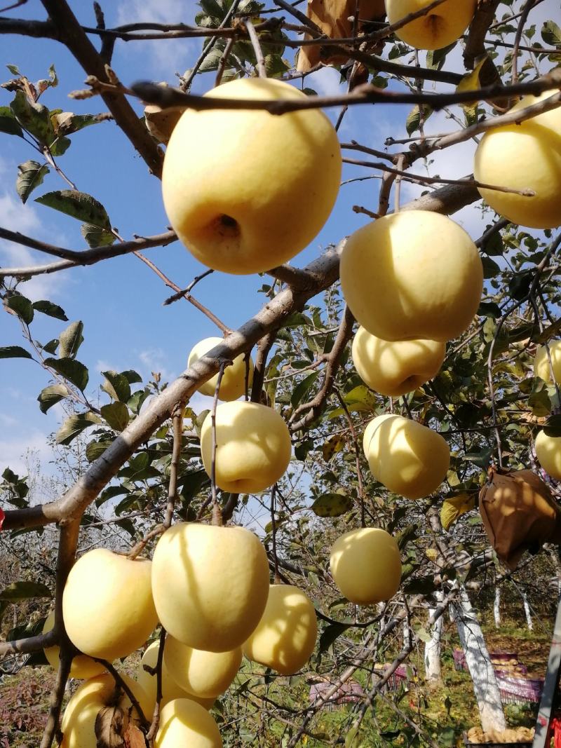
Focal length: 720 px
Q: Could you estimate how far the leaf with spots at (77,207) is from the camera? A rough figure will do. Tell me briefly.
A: In this image, the depth of the leaf with spots at (77,207) is roughly 53 centimetres.
